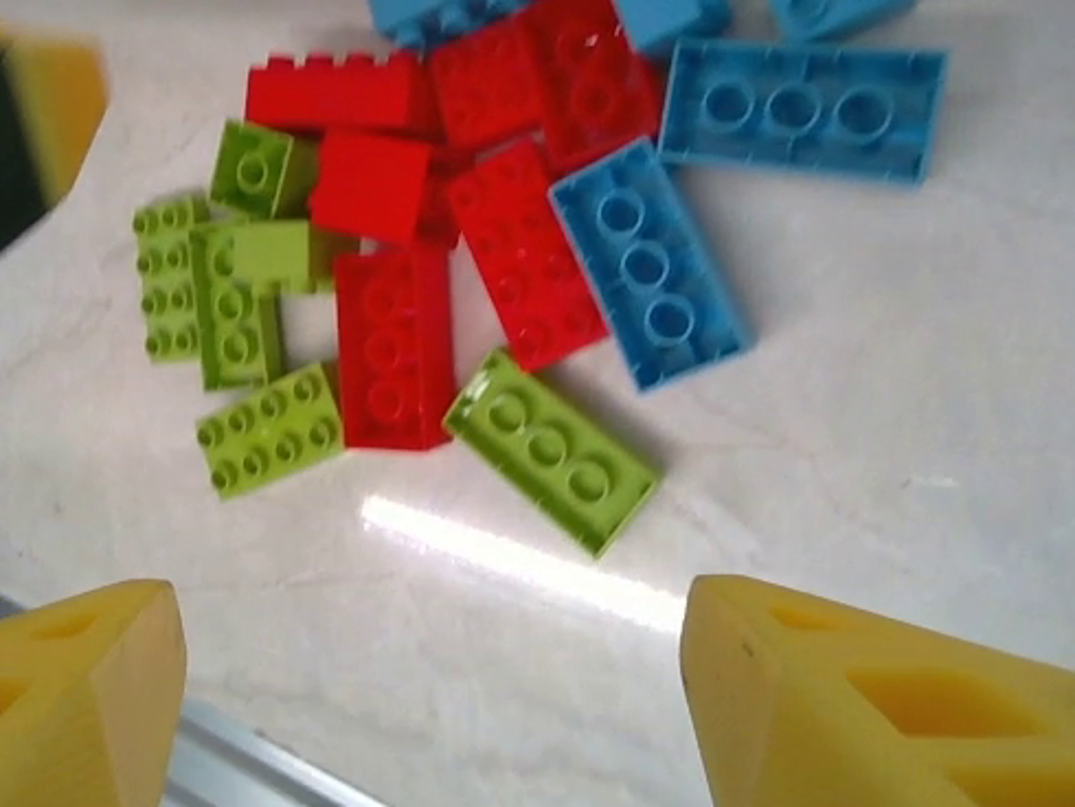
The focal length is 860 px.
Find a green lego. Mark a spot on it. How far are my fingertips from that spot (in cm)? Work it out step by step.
Where the fingertips would meet: at (429, 621), depth ≈ 9.3 cm
Green lego: at (525, 430), depth ≈ 26.9 cm
Ahead = object depth - fingertip depth = 26.9 - 9.3 = 17.6 cm
Right of the fingertips ≈ 3.3 cm
Down from the fingertips ≈ 0.7 cm
Straight-line distance = sqrt(ahead^2 + right^2 + down^2) = sqrt(17.6^2 + 3.3^2 + 0.7^2) = 17.9 cm
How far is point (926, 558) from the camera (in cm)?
22.3
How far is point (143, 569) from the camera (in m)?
0.36
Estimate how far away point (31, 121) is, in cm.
17.4
